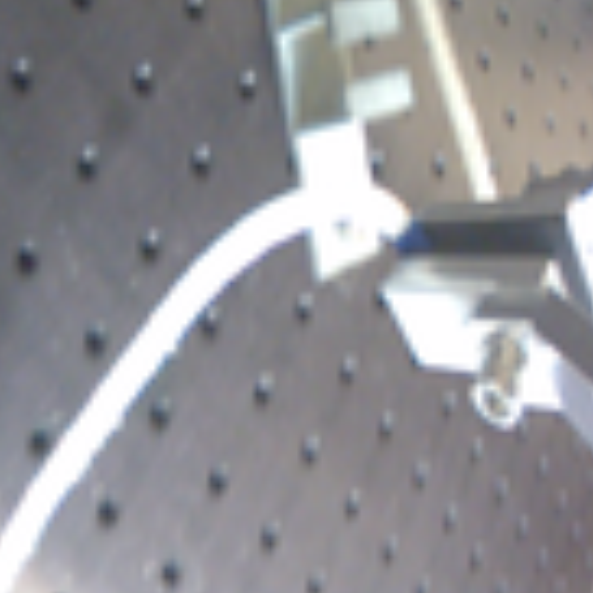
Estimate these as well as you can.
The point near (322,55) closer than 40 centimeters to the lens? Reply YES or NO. YES
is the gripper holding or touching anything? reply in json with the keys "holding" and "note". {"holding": "unclear", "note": "a white cable ends near the dark and metal parts on the right, but it's not clear if they grip it"}
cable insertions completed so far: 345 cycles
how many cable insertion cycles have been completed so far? 345 cable insertion cycles have been completed so far.
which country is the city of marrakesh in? morocco
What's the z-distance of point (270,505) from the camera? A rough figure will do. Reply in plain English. The camera is 21 centimeters from point (270,505).
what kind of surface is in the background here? it's a dark grey metal-looking board with rows of small holes in it.
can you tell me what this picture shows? a blurry close-up of a thick white cable running past a pale bracket-like piece and some metal parts, over a dark surface dotted with holes.
